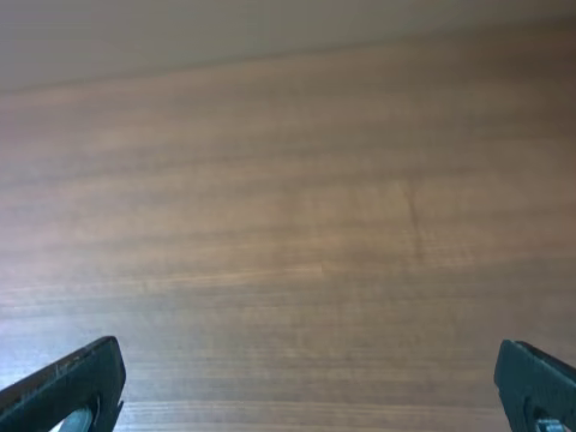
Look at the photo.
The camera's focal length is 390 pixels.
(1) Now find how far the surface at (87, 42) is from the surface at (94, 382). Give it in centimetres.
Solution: Roughly 58.7 centimetres.
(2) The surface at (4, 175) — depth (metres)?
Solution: Maybe 0.457 metres.
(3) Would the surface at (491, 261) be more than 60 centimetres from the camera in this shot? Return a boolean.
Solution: False
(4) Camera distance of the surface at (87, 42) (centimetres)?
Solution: About 55.0 centimetres.
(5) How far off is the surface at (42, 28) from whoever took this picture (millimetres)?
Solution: 538 millimetres or so.
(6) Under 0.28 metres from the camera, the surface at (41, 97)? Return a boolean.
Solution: False
